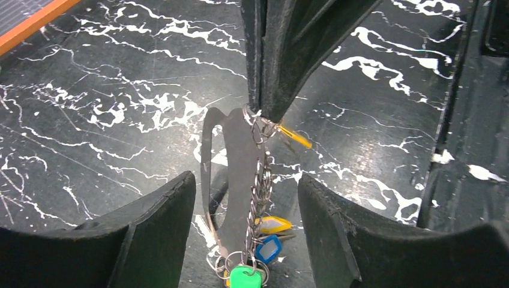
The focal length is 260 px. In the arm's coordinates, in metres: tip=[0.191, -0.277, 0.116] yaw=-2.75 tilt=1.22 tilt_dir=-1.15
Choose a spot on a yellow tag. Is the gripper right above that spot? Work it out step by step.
Yellow tag: pixel (274, 224)
Spot straight below the gripper: (245, 177)
Offset right in the image ≈ 0.017 m
Offset up in the image ≈ -0.021 m
Image right, in the arm's axes = (cos(yaw), sin(yaw)) = (cos(-2.75), sin(-2.75)) = (-0.924, -0.382)
Image up, in the arm's axes = (-sin(yaw), cos(yaw)) = (0.382, -0.924)
Move = offset right · image right + offset up · image up = 0.017 · (-0.924, -0.382) + (-0.021) · (0.382, -0.924) = (-0.024, 0.013) m
Target = tip + move = (0.191, -0.277) + (-0.024, 0.013) = (0.167, -0.264) m
Distance to move = √((-0.024)² + 0.013²) = 0.027 m
Lined up (within 0.02 m)? 0.027 ≥ 0.02, so no
